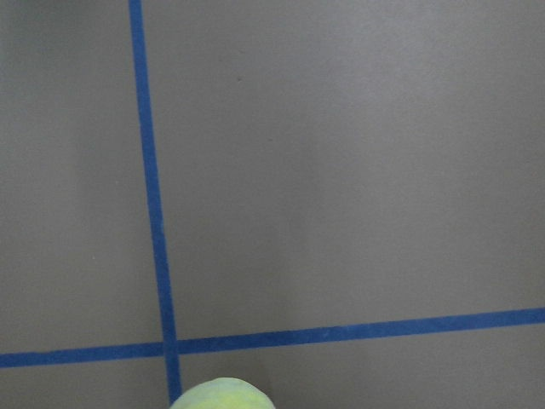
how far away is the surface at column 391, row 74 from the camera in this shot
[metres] Approx. 0.280 m.
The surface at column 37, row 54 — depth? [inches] Approx. 12.2 in.
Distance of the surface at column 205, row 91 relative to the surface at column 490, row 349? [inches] Approx. 10.5 in.
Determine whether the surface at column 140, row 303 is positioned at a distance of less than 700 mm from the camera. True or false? True.
